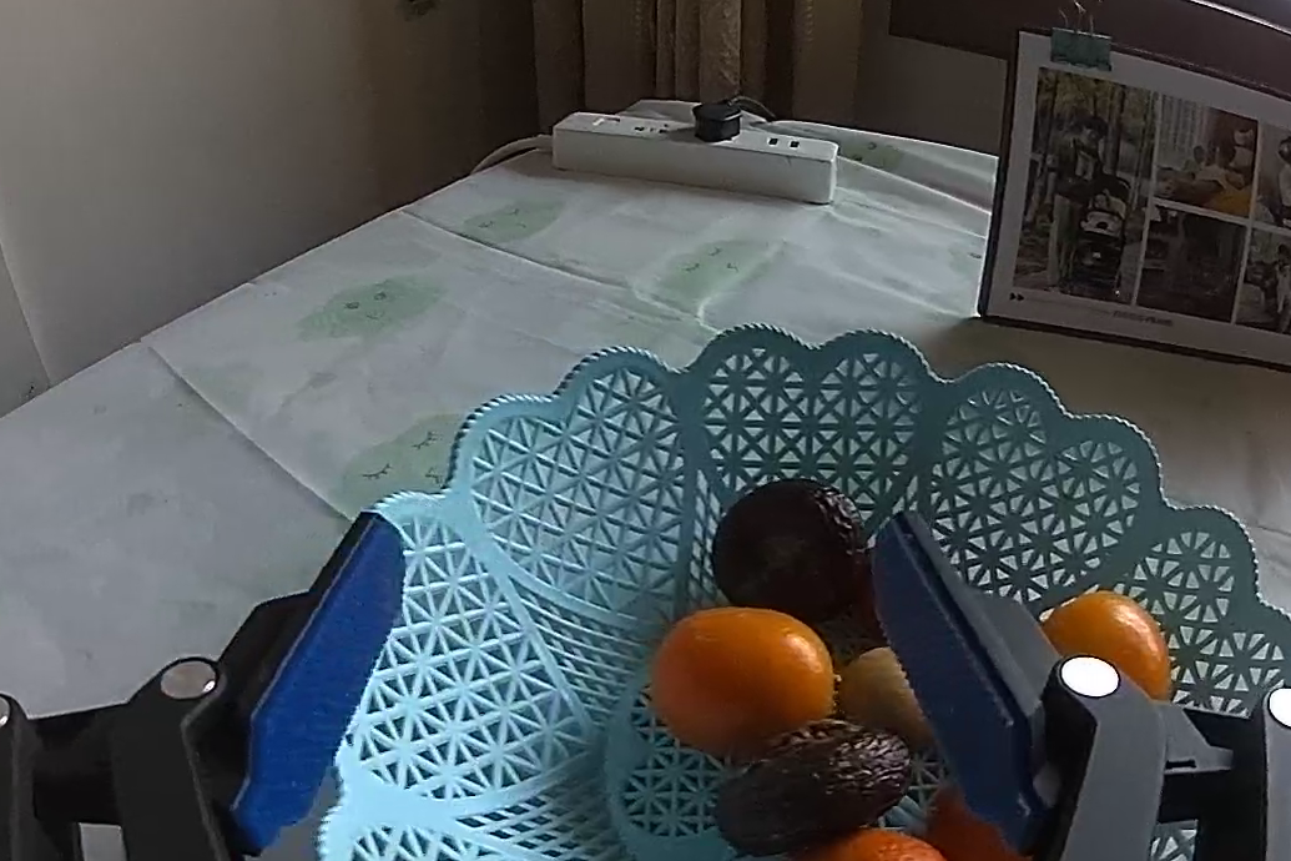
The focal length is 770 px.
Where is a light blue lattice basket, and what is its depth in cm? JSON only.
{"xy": [525, 851], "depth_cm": 13.1}
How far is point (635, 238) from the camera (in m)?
0.413
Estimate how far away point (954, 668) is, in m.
0.079
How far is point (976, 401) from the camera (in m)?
0.213
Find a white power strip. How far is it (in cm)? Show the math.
Location: (629, 147)
Edges: (552, 133), (834, 170)
Size in the image = √((834 − 552)² + (170 − 133)²) = 284 px
True size ≈ 18.8 cm
Distance from the camera = focal length × true size ÷ size in the image = 770 × 18.8 ÷ 284 = 51.0 cm
